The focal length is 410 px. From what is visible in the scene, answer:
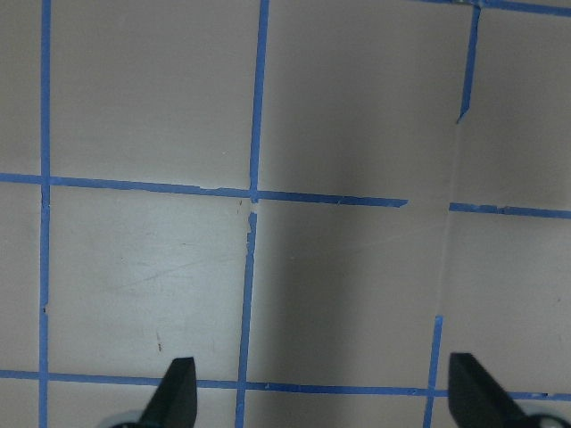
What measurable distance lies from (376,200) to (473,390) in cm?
38.3

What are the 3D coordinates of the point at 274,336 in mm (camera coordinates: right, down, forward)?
(-17, 149, 511)

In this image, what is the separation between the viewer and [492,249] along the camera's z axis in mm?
512

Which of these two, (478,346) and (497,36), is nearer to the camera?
(497,36)

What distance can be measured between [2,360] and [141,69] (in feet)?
1.268

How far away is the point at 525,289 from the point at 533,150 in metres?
0.173

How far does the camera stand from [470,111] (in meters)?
0.492

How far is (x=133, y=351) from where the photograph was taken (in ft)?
1.656

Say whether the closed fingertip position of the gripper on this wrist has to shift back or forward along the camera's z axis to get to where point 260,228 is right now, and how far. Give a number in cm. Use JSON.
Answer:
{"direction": "forward", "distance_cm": 33.5}

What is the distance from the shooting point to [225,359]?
1.677ft

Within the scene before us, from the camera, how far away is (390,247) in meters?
0.505

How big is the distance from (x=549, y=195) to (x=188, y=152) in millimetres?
440

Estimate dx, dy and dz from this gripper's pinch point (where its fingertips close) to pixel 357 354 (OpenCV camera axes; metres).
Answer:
(0.074, 0.116, 0.358)

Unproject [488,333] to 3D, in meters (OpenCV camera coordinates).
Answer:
(0.254, 0.149, 0.524)

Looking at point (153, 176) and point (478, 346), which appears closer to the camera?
point (153, 176)

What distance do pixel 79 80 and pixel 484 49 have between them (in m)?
0.467

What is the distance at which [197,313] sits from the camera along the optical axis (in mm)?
503

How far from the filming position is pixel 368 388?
52.4 centimetres

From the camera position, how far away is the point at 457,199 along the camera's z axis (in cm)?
50.3

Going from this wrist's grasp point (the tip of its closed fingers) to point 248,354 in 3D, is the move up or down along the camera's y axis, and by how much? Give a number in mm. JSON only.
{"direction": "down", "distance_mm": 114}

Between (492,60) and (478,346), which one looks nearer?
(492,60)

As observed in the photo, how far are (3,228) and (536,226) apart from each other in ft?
2.101

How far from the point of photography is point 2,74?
18.15 inches

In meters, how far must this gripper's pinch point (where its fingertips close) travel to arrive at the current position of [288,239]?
0.339

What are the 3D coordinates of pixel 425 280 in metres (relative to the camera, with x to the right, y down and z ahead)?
(0.170, 0.080, 0.512)
